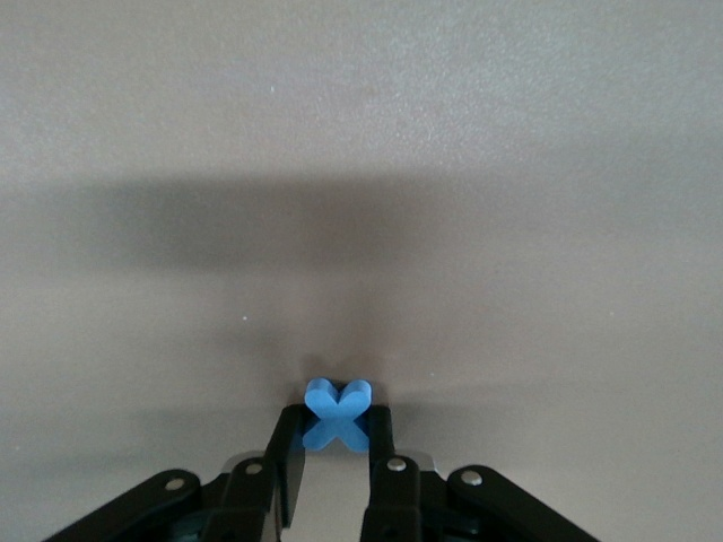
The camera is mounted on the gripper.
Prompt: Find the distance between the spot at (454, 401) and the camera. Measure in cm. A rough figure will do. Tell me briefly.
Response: The spot at (454, 401) has a depth from the camera of 15 centimetres.

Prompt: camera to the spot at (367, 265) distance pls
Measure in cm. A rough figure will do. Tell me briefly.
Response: The spot at (367, 265) has a depth from the camera of 14 centimetres.

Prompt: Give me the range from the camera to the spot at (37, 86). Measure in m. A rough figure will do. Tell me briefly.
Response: In this image, the depth of the spot at (37, 86) is roughly 0.13 metres.

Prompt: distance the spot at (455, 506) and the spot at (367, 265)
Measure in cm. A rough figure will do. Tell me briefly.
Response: Between the spot at (455, 506) and the spot at (367, 265), the distance is 7 centimetres.

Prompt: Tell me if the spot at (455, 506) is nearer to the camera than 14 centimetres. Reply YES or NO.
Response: YES

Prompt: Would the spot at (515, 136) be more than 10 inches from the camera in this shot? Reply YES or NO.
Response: NO

